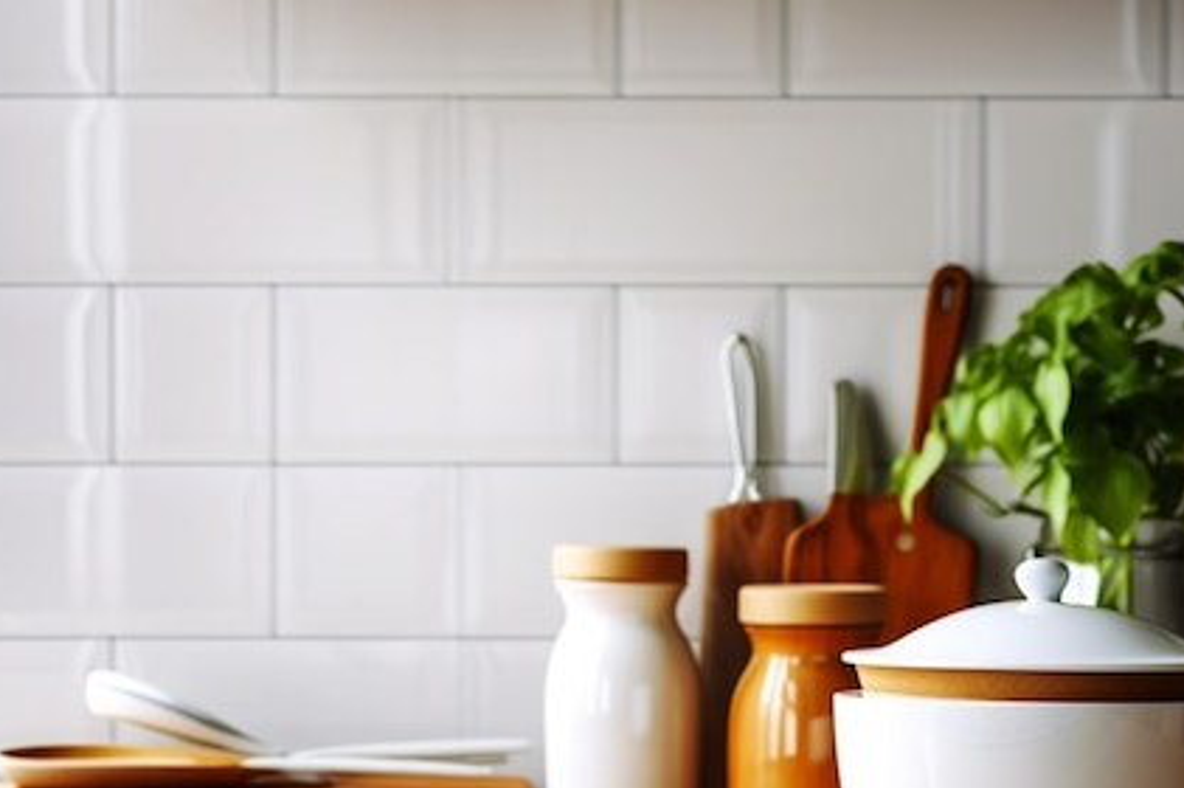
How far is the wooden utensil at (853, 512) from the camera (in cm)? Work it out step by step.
Opposite edges: (938, 268), (943, 615)
True span ≈ 23.9 cm
Apparent span = √((943 − 938)² + (615 − 268)²) = 347 px
Focal length ≈ 2310 px
Distance = focal length × true span ÷ apparent span = 2310 × 23.9 ÷ 347 = 159.1 cm
